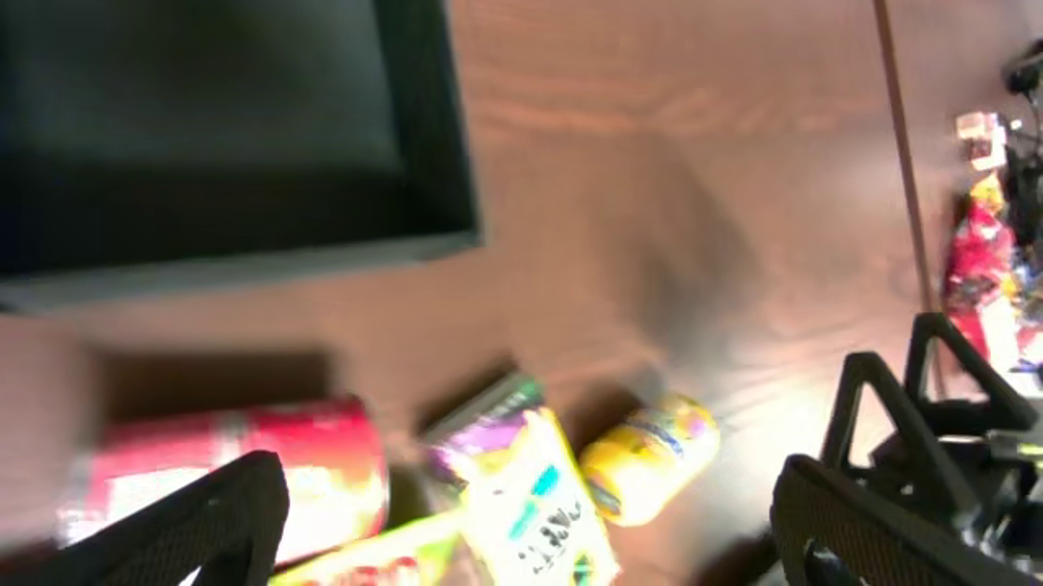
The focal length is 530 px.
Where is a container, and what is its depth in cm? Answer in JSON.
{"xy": [639, 464], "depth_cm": 34.1}
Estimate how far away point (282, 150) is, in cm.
27.6
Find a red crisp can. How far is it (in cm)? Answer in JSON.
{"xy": [157, 454], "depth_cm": 19.2}
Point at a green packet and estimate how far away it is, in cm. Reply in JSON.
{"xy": [400, 559], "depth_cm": 28.0}
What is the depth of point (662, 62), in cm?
46.3
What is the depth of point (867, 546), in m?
0.07
